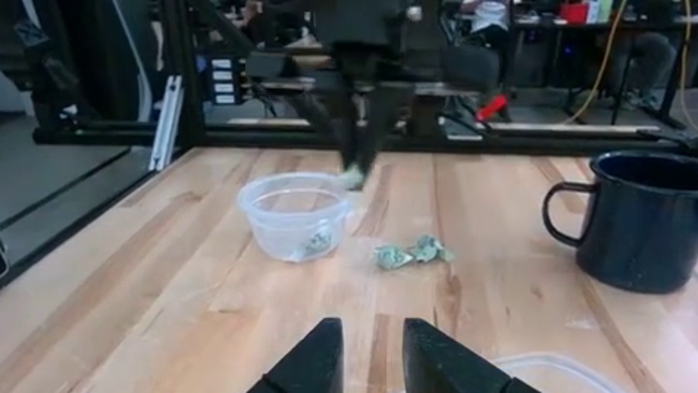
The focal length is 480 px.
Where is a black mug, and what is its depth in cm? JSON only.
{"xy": [657, 192], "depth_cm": 35.7}
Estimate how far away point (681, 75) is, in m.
3.457
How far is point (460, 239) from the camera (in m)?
0.483
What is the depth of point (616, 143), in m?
0.702
